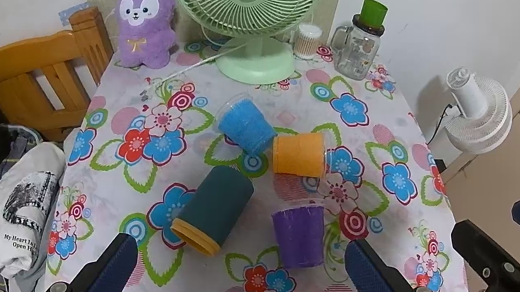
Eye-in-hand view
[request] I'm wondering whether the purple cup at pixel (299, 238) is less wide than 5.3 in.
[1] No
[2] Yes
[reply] 2
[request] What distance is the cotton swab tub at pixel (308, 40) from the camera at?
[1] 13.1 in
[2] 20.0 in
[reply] 2
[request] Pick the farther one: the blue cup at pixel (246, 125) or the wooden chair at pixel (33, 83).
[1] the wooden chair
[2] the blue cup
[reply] 1
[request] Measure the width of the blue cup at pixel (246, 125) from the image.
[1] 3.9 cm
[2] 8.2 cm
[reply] 2
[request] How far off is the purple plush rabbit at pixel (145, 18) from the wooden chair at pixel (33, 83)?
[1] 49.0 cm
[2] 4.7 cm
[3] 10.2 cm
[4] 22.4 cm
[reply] 1
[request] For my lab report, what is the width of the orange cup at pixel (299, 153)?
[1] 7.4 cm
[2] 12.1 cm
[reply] 1
